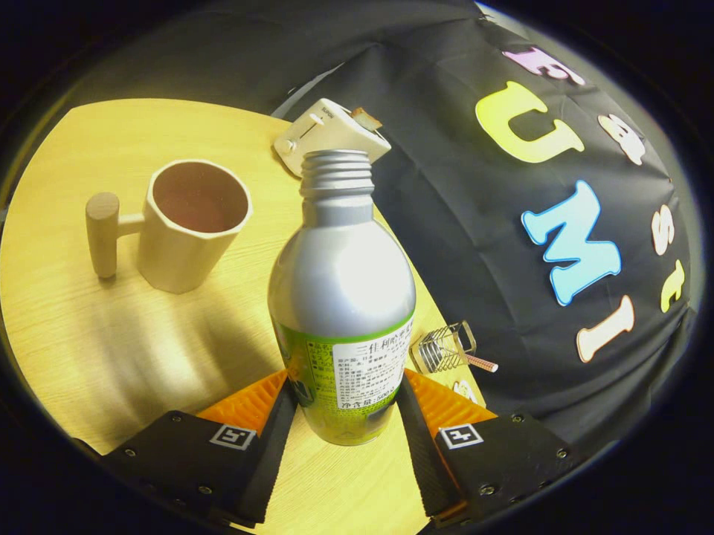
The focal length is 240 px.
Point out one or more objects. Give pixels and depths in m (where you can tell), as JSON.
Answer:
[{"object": "beige faceted cup", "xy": [191, 223], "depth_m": 0.206}, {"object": "silver metal bottle", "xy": [342, 290], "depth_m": 0.077}, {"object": "little wire holder", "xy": [445, 347]}, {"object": "small white toaster", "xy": [330, 134], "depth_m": 0.375}, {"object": "wooden table", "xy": [88, 335]}]

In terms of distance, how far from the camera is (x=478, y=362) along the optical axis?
30.0 centimetres

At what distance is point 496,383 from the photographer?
1.982 feet

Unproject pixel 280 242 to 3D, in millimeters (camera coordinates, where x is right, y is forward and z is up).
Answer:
(-110, 335, 42)

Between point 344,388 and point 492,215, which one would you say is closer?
point 344,388

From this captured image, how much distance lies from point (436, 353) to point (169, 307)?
38.6 centimetres

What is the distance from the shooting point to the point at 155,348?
0.483 feet

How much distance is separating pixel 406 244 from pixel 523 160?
462 millimetres

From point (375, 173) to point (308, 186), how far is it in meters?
0.701

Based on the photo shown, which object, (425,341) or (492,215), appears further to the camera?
(492,215)

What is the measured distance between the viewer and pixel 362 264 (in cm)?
8.0

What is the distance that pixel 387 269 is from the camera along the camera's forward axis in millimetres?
84

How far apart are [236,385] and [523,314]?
2.264 feet

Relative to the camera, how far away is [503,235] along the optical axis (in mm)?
564

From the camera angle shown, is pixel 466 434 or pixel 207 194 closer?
pixel 466 434

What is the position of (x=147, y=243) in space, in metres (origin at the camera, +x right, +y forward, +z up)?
(-0.154, 0.130, 0.023)

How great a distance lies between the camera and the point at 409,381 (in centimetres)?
12.1

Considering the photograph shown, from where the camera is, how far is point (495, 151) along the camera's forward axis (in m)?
0.526
